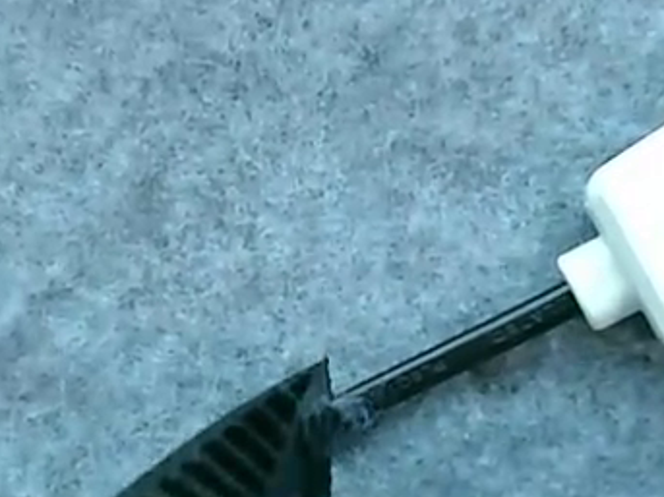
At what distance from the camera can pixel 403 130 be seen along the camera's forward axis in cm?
13.4

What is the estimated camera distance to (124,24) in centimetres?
14.4

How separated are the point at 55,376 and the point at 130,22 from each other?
0.190 feet

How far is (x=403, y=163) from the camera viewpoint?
0.133m

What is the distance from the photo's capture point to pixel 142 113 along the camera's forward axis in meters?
0.142

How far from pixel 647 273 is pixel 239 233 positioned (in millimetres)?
62

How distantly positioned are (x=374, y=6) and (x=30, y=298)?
0.072 meters

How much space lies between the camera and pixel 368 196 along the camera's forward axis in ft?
0.440

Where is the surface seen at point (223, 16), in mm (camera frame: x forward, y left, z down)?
(141, 17, -37)

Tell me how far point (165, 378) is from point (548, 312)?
60 mm

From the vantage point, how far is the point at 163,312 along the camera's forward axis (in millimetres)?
139

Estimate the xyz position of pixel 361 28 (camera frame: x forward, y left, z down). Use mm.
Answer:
(136, -5, -34)

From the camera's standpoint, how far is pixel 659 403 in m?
0.123

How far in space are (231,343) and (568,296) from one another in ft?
0.170

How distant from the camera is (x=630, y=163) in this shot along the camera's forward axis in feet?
0.363

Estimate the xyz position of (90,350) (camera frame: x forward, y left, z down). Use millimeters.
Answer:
(141, 38, 16)

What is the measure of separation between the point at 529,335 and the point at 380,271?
0.024 meters

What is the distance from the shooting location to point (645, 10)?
0.419 ft
